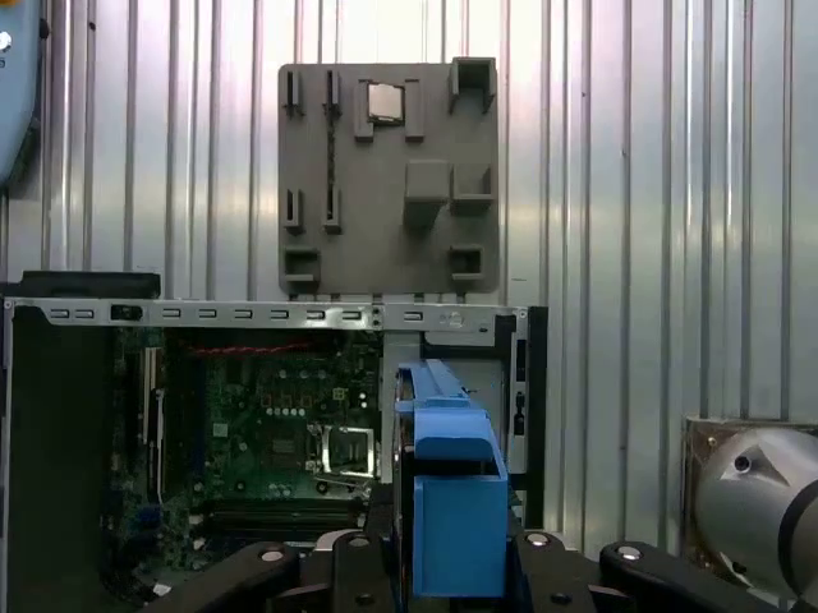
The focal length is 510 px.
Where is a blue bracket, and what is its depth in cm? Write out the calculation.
Pixel: (462, 501)
Edge pixels: (415, 483), (506, 474)
Size in pixels = √((506 − 415)² + (483 − 474)²) = 91 px
Physical size ≈ 2.1 cm
Depth = focal length × physical size ÷ size in pixels = 510 × 2.1 ÷ 91 = 11.8 cm
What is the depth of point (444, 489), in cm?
11.3
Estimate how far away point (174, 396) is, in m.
0.407
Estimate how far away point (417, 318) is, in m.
0.313
